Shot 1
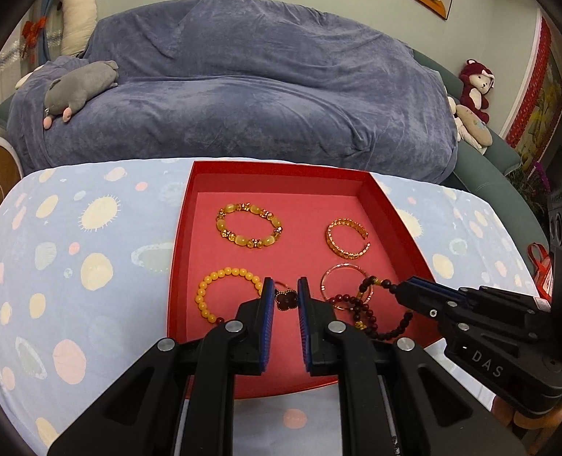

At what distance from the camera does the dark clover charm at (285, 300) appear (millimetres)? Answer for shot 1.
130
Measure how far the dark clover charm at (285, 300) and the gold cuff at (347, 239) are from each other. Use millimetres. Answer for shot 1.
163
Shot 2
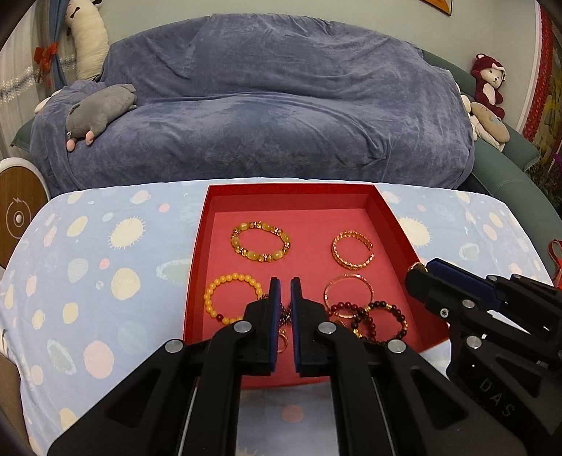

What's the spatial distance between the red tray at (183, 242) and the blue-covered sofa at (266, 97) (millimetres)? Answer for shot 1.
704
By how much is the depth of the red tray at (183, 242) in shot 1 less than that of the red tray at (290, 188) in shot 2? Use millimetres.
113
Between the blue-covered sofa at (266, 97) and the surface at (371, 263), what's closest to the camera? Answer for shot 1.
surface at (371, 263)
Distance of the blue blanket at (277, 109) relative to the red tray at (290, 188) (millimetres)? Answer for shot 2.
616
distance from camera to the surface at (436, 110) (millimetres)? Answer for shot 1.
912
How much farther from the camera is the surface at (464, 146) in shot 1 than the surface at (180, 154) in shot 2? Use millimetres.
290
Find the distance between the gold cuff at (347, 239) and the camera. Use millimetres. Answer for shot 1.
269
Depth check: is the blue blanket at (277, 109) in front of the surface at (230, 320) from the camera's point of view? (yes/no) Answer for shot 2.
no
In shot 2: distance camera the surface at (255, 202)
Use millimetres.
313
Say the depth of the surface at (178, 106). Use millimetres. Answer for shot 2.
847
